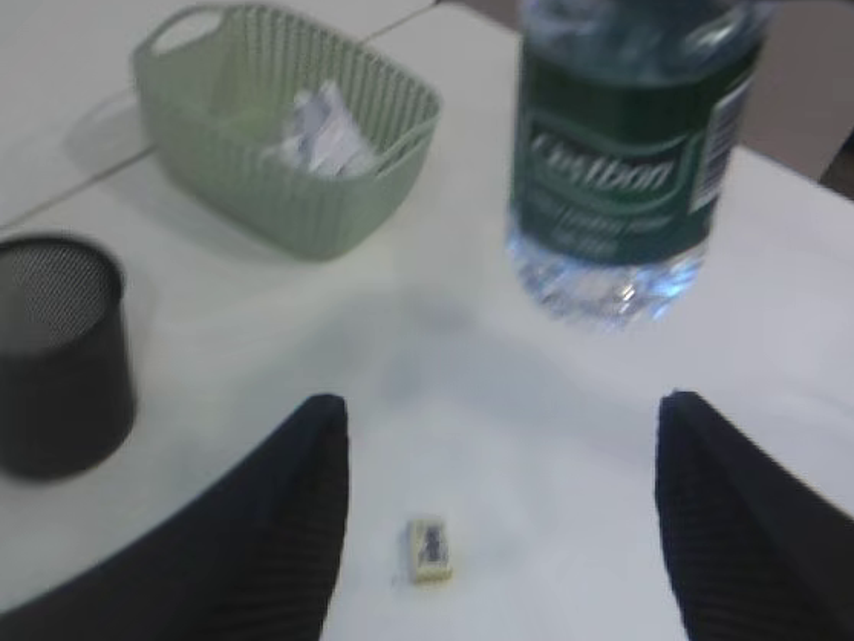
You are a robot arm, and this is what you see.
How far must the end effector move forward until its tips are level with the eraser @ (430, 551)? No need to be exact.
23 cm

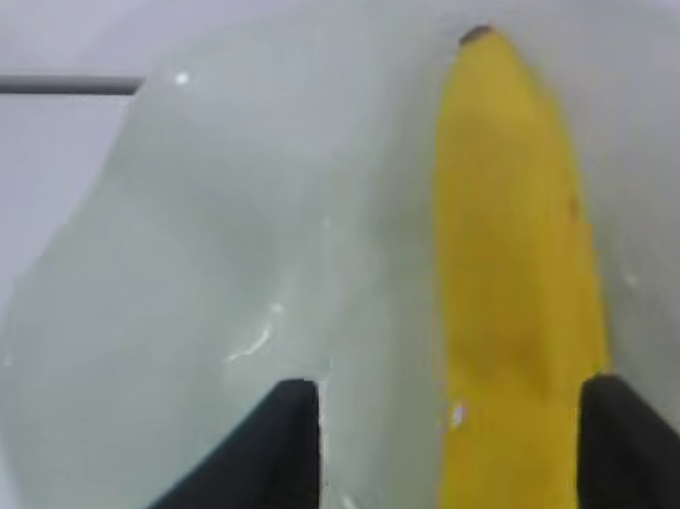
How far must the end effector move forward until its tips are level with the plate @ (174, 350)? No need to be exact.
9 cm

